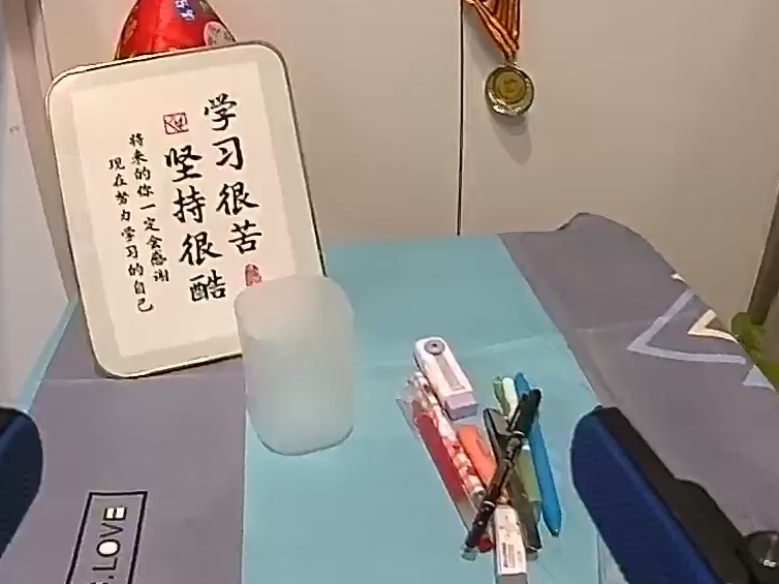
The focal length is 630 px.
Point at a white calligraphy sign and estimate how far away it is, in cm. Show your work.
Location: (182, 171)
Edge pixels: (159, 53), (215, 357)
Size in pixels = √((215 − 159)² + (357 − 53)²) = 309 px
Real size ≈ 24.3 cm
Depth = focal length × real size ÷ size in pixels = 630 × 24.3 ÷ 309 = 49.5 cm
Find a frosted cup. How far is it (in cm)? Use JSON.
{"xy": [297, 320], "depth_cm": 37.3}
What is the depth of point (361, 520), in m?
0.34
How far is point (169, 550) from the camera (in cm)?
33.0
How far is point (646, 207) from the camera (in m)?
0.83
